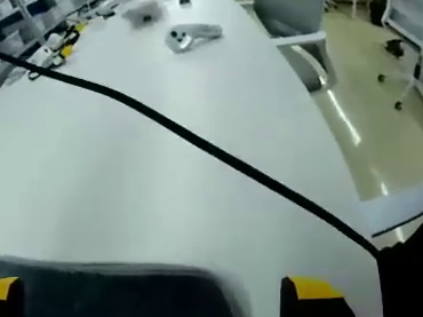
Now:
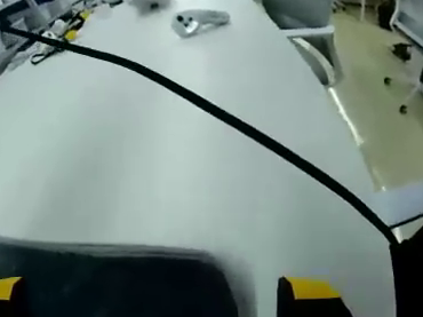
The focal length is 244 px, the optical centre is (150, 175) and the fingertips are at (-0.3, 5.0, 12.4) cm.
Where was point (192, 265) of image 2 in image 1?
[191, 280]
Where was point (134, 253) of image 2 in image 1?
[138, 271]
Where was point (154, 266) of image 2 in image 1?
[156, 282]
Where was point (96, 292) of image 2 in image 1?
[105, 308]
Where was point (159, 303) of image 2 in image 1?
[163, 316]
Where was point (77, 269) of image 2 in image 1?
[86, 287]
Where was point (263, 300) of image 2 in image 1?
[257, 310]
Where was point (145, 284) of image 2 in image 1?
[150, 299]
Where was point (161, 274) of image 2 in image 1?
[164, 289]
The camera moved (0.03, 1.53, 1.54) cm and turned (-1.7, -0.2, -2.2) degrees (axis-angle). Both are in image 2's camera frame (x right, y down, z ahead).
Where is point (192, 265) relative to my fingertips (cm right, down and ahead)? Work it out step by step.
In image 1: (191, 280)
Lens distortion: too large to triangulate
Depth by eye ≈ 16.5 cm
Right of the camera ≈ 3.0 cm
Down from the camera ≈ 6.4 cm
Offset = (right, down, depth) − fingertips = (3.0, 6.4, 16.5) − (-0.3, 5.0, 12.4) = (3.3, 1.4, 4.1) cm
Would the fingertips close on that exact spot? no
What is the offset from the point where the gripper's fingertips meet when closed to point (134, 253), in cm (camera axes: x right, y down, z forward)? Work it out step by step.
In image 1: (138, 271)
Lens distortion: small
Corrected for the turn = (138, 271) rotated by (1.7, 0.2, 2.2) degrees = (135, 262)
Disparity in y = 262 − 253 = 9 px, too small to triangulate
Depth by eye ≈ 18.7 cm
Right of the camera ≈ -1.3 cm
Down from the camera ≈ 6.2 cm
Offset = (right, down, depth) − fingertips = (-1.3, 6.2, 18.7) − (-0.3, 5.0, 12.4) = (-1.0, 1.2, 6.3) cm
Would the fingertips close on that exact spot? no
